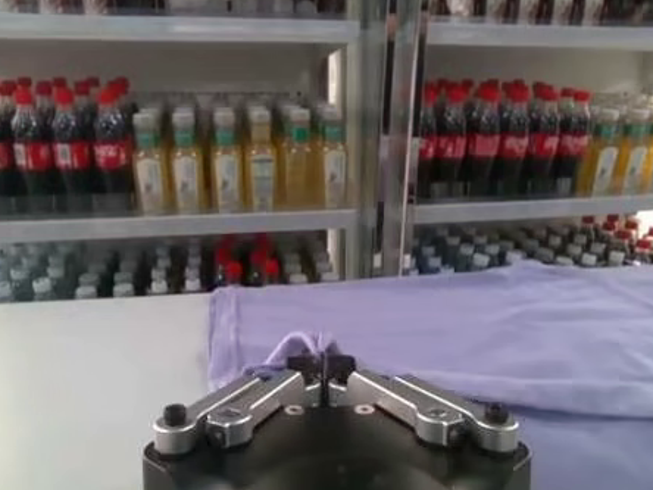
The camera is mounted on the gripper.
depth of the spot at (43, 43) 107.7 centimetres.
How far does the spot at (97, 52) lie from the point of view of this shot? 110.9 centimetres.
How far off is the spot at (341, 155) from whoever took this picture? 97.3 centimetres.
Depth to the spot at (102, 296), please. 97.5 centimetres.
